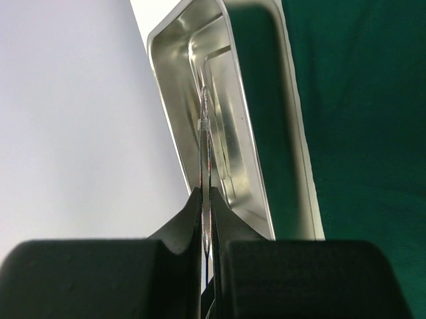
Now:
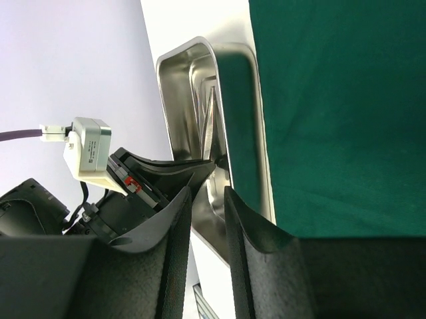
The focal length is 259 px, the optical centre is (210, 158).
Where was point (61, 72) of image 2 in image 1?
[42, 73]
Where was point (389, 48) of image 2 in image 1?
out of view
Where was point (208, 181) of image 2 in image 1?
[223, 181]
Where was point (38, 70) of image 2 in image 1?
[15, 73]
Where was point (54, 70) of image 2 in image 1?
[34, 71]
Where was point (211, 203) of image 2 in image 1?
[229, 205]
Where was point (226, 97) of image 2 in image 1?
[245, 64]
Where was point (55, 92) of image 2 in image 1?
[38, 95]
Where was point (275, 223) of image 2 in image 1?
[321, 231]
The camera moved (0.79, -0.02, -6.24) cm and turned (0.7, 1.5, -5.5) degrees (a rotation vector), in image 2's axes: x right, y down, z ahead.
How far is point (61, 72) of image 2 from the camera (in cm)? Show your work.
Match in image 1: (42, 73)
Lens distortion: small
With the camera's turn undone = (42, 73) rotated by (-0.7, -1.5, 5.5) degrees = (42, 59)
Shift in x = 42 - 61 = -19 px
Pixels from centre = 42 - 210 = -168 px
Depth = (focal length · move right - pixels from centre · move ahead) / shift = (259 · 0.79 - (-168) · (-6.24)) / (-19) = (204.61 - 1048.32) / (-19) = -843.71 / (-19) = 44.4 cm
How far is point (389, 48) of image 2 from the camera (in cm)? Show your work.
Match in image 1: out of view, so can't triangulate
Depth ≈ 12.9 cm
